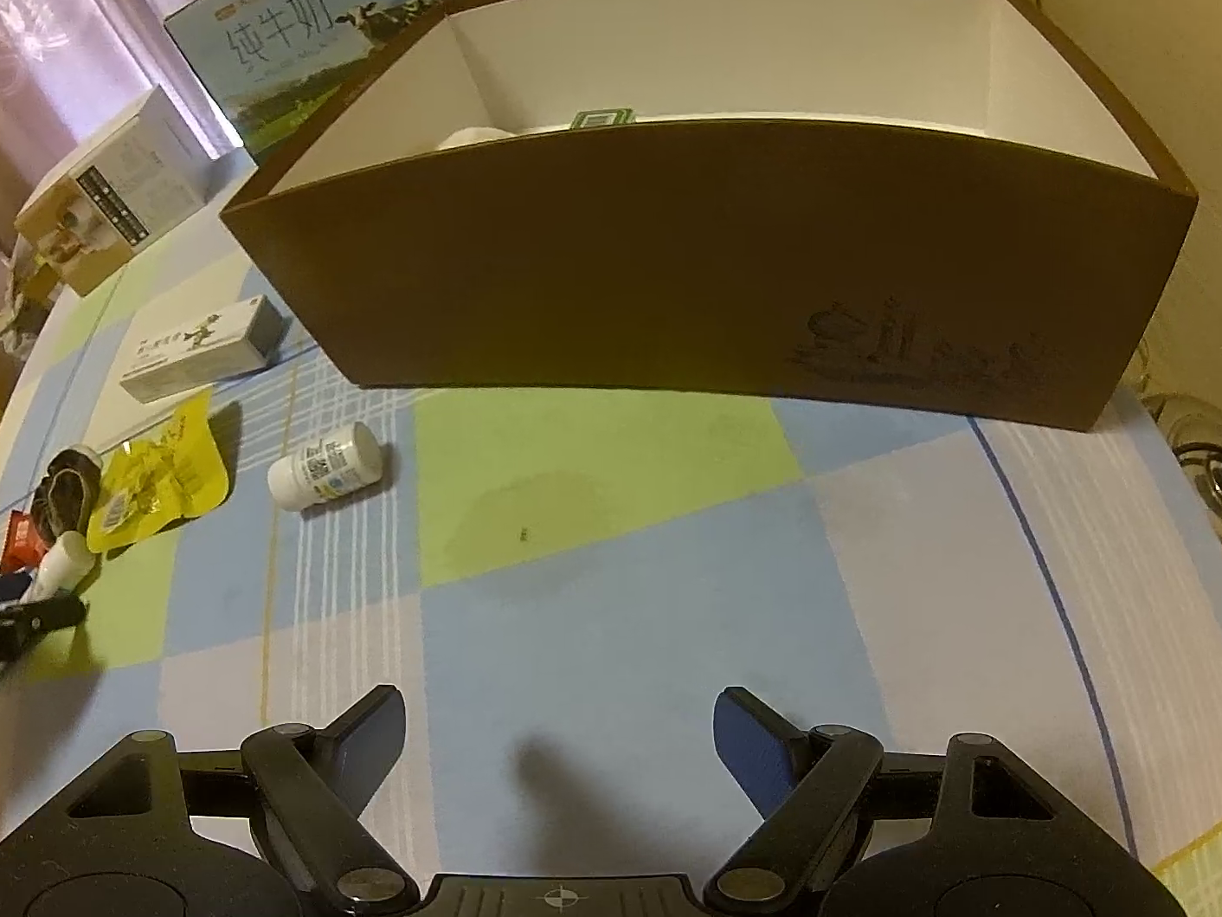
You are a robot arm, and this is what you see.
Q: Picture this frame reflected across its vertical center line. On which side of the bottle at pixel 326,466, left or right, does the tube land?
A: Right
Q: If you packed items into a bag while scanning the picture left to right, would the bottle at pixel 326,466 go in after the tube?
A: Yes
